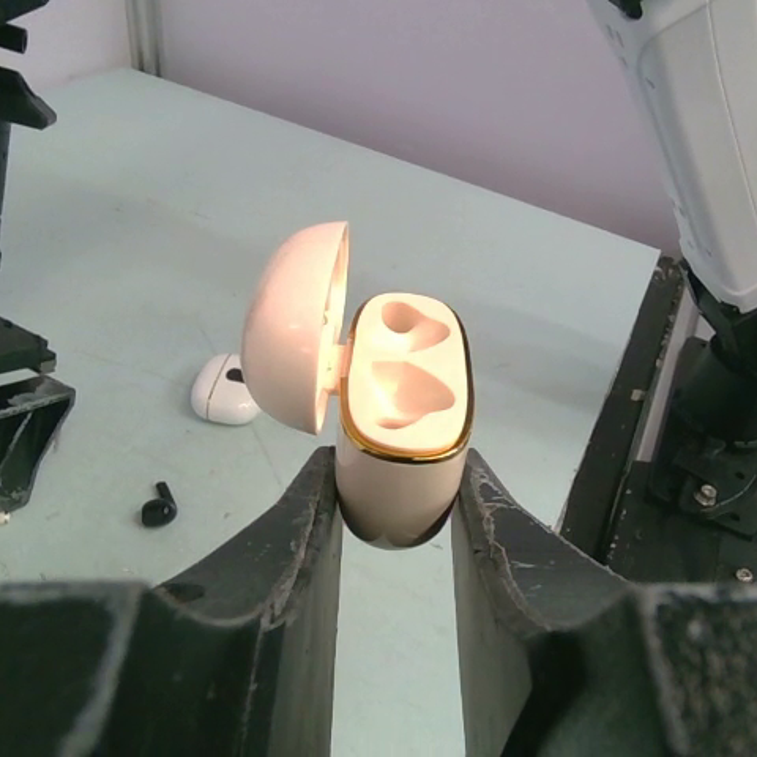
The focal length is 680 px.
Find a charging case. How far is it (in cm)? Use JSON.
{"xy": [393, 374], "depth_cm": 12.2}
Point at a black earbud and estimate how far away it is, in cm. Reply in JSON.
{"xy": [161, 508], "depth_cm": 36.2}
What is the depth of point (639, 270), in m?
0.67
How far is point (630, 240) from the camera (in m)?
0.71
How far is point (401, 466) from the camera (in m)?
0.11
